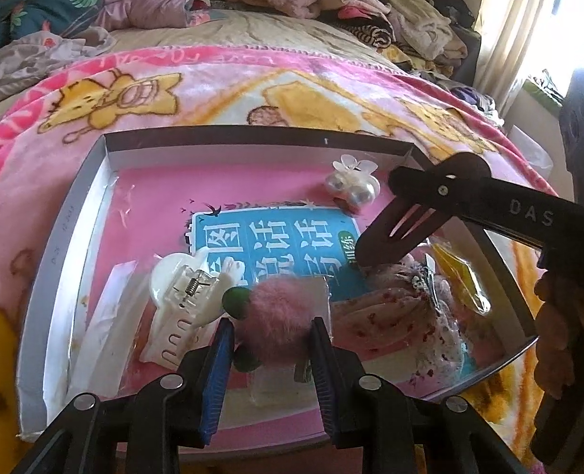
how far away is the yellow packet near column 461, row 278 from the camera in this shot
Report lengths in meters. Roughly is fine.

0.19 m

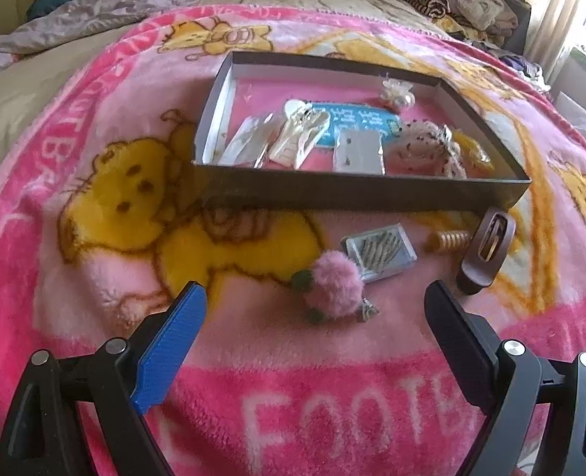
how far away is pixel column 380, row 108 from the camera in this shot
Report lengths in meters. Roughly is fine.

0.33 m

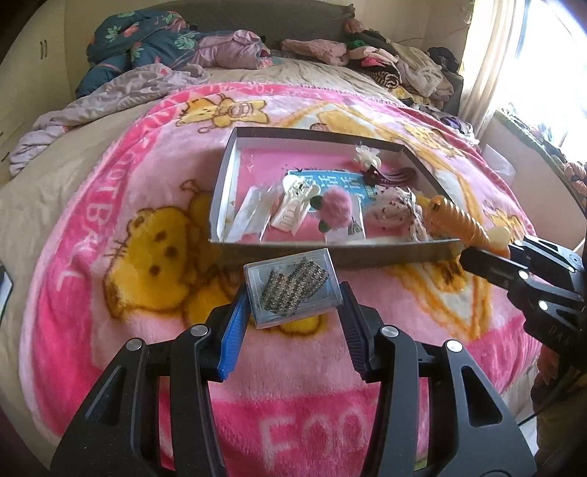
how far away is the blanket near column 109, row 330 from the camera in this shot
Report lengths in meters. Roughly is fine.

0.14 m

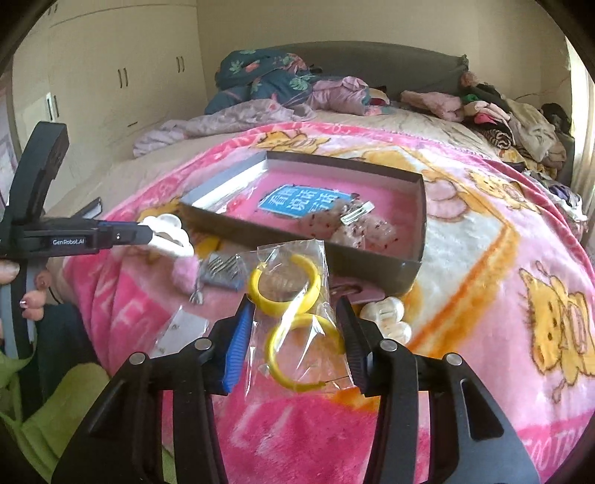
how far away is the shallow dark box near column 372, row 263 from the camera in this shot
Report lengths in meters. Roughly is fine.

0.19 m

